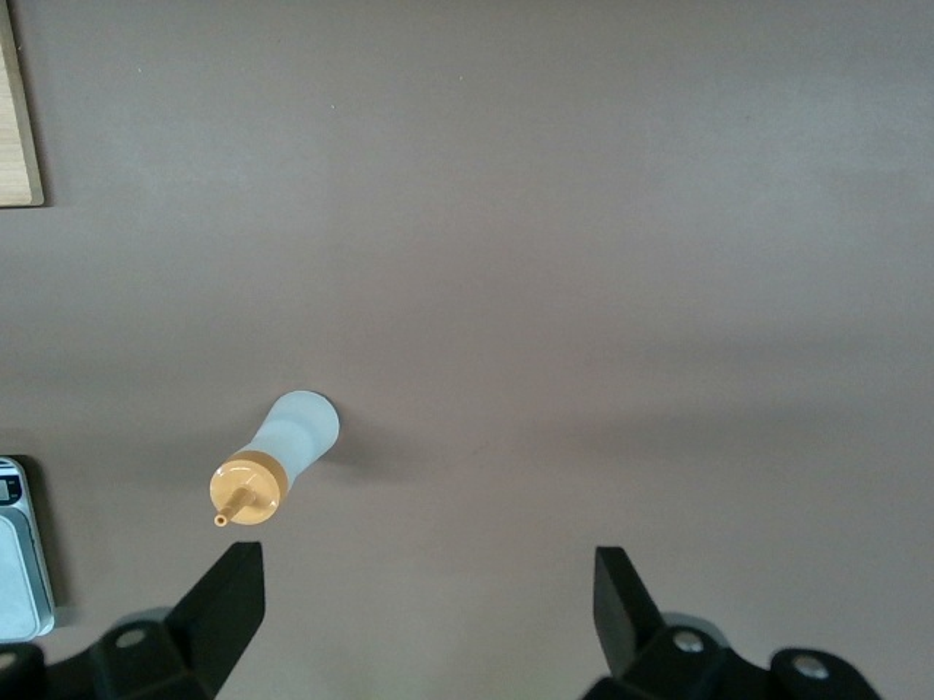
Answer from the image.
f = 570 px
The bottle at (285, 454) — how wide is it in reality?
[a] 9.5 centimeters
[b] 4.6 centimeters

b

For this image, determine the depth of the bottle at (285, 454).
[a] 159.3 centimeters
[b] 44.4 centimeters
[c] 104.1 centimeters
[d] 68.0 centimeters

b

